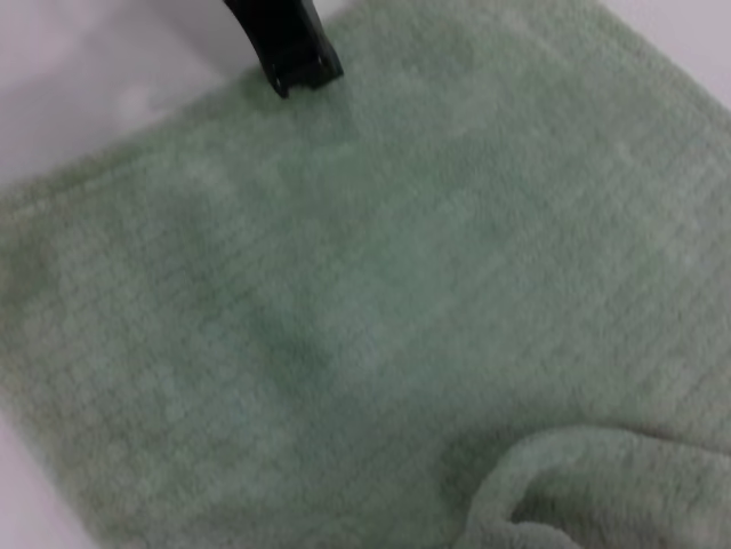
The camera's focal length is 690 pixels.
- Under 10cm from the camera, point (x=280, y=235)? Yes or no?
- no
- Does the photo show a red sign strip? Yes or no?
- no
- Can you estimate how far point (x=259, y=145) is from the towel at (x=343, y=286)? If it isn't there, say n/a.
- about 8.3cm
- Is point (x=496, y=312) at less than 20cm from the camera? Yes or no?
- no
